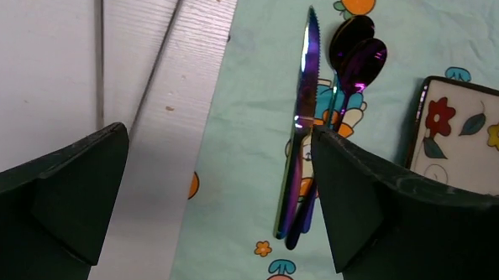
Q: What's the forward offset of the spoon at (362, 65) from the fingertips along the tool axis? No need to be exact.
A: About 12 centimeters along the axis.
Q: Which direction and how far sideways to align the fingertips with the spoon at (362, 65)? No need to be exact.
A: 12 centimeters to the right to line up with the spoon at (362, 65).
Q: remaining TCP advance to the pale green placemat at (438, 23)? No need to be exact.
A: I'd say 18 centimeters.
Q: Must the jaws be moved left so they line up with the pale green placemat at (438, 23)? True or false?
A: false
